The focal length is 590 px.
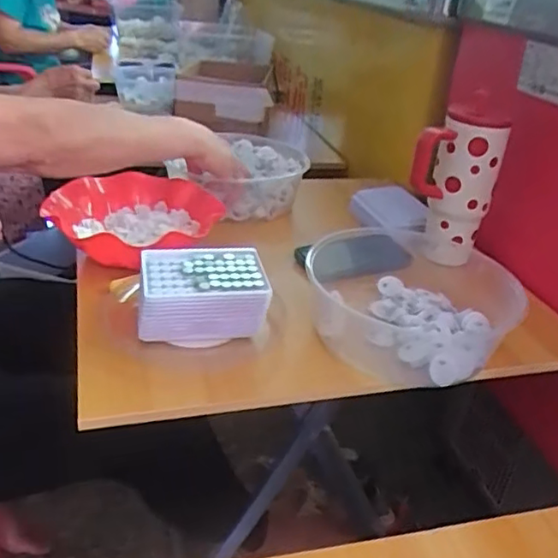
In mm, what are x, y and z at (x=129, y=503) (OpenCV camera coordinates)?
(-291, 438, 1157)

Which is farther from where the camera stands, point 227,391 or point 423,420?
point 423,420

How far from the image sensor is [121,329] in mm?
655

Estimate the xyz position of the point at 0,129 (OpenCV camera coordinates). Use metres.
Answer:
(-0.335, -0.180, 0.717)

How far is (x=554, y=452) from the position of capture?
1144 millimetres

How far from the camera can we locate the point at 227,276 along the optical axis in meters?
0.658

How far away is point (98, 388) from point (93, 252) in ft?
0.764

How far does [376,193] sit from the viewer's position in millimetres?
1120

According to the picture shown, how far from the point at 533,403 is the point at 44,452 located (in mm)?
883

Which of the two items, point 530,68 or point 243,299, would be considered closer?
point 243,299

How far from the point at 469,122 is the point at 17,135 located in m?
0.657

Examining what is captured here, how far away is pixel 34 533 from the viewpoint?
1055 millimetres

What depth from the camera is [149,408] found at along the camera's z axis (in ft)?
1.819

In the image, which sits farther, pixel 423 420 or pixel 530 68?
pixel 423 420

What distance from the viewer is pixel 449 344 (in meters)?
0.653

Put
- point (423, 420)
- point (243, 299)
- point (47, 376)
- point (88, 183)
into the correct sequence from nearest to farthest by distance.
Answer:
point (243, 299) < point (47, 376) < point (88, 183) < point (423, 420)

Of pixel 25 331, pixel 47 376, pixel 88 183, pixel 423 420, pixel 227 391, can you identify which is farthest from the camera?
pixel 423 420

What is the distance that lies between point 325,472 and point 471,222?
56.8cm

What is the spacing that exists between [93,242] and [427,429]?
77.4cm

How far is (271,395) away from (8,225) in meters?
1.260

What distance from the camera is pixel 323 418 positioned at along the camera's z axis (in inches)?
32.78

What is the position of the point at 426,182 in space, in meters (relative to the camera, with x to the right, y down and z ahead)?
(0.231, -0.150, 0.928)

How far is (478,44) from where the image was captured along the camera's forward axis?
4.103 feet
